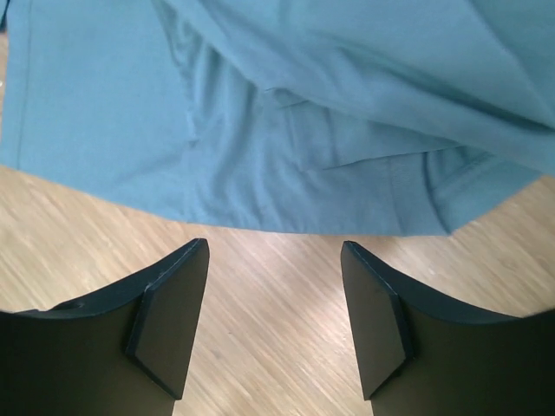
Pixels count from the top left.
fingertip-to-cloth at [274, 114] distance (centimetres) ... 12.2
